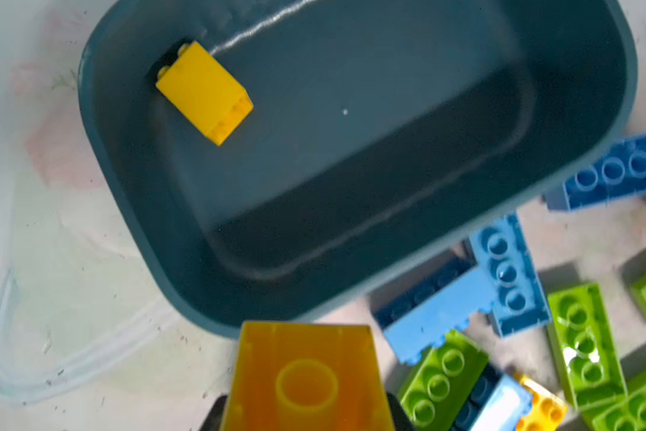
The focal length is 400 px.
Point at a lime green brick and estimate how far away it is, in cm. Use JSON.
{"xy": [438, 386], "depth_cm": 23.5}
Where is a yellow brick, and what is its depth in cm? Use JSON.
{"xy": [197, 85], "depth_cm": 21.6}
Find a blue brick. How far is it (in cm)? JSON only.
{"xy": [632, 171], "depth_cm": 22.9}
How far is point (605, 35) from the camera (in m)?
0.191
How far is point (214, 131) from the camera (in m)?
0.222
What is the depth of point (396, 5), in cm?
25.1
